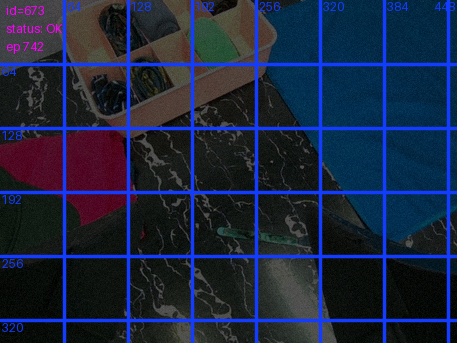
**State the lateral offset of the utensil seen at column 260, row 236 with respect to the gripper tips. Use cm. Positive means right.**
4.7

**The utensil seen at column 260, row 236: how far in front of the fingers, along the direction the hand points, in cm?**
11.1

